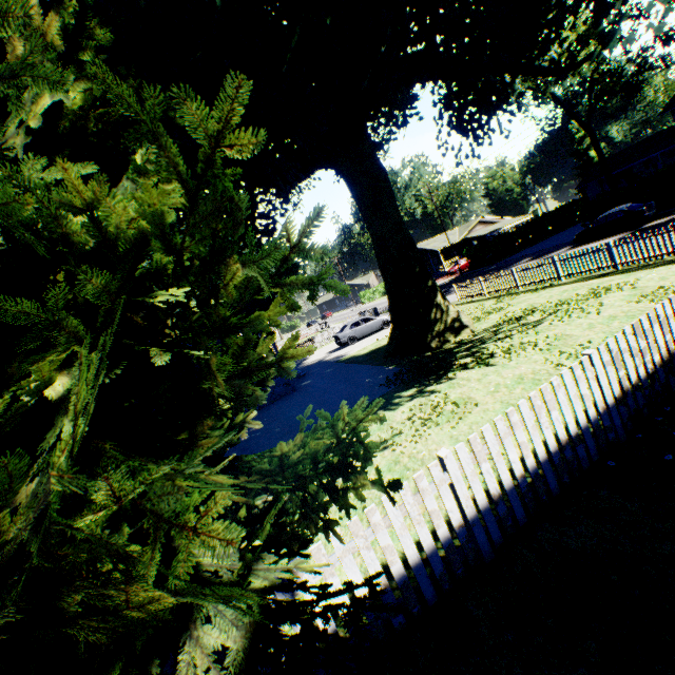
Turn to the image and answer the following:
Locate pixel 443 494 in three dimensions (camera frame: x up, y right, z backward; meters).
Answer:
(-1.84, 1.25, -3.97)

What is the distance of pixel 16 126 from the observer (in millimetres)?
2725

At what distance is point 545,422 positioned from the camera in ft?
15.0

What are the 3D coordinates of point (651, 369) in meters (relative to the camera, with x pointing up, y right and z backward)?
(-0.52, 5.04, -5.43)

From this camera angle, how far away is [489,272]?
33.5 metres

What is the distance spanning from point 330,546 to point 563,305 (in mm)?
12461

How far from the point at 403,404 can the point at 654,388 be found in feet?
19.0

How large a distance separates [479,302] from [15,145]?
2150cm

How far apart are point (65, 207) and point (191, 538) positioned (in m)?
1.89

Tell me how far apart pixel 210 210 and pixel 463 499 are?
161 inches

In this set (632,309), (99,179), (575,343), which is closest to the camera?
(99,179)

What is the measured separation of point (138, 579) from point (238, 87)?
2117mm

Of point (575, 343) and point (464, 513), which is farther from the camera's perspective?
point (575, 343)

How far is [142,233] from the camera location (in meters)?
2.08

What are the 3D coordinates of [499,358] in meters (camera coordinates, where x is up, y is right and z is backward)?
(-0.64, 5.05, -10.53)

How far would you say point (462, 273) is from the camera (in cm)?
4619

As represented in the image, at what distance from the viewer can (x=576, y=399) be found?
480 cm

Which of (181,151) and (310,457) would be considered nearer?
(310,457)

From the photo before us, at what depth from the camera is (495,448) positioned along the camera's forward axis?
4.26 m

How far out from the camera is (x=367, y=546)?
3.61m

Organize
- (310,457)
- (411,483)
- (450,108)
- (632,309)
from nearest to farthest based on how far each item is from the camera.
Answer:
(310,457) < (411,483) < (632,309) < (450,108)

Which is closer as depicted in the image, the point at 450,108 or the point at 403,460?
the point at 403,460

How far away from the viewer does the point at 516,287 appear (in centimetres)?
1952
